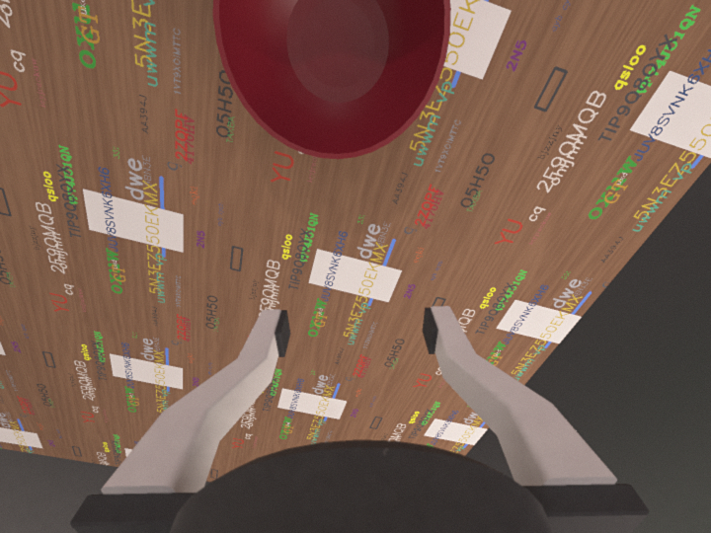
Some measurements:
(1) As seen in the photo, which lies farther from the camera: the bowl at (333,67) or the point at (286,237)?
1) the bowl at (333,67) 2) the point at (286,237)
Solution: 2
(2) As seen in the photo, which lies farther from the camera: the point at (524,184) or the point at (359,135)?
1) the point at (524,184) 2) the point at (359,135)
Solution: 1
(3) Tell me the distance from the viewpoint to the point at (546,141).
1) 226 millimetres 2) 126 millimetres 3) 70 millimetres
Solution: 1
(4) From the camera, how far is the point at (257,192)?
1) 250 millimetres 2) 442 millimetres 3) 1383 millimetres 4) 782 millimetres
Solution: 1
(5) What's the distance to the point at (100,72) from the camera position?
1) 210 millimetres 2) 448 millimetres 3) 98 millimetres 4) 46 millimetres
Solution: 1
